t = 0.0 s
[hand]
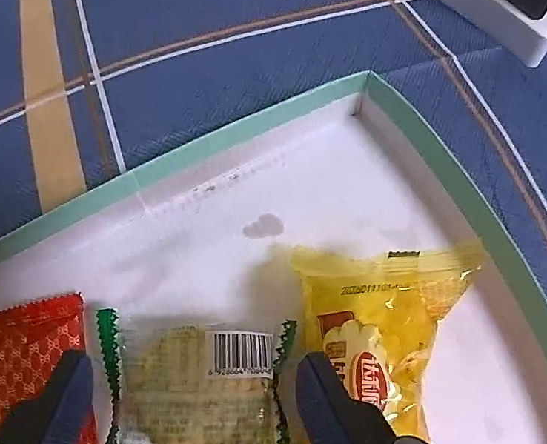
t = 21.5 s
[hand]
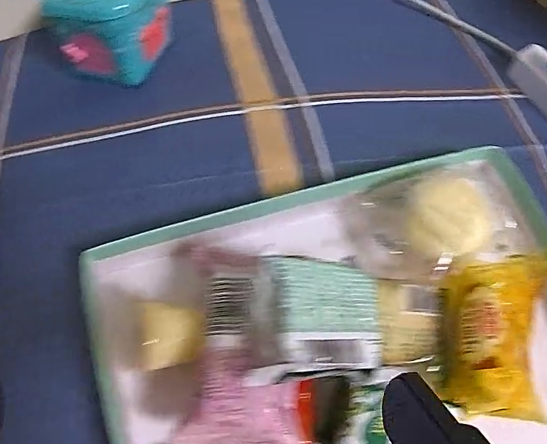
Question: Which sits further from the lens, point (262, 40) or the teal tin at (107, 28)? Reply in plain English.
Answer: Point (262, 40).

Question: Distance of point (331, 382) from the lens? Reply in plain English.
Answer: I'd estimate 22.8 centimeters.

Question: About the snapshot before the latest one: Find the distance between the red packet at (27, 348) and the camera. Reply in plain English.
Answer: Somewhere near 17.1 centimeters.

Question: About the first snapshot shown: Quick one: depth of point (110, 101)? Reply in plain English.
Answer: 23.1 centimeters, roughly.

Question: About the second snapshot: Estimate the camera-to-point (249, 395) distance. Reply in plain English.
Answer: I'd say 19.4 centimeters.

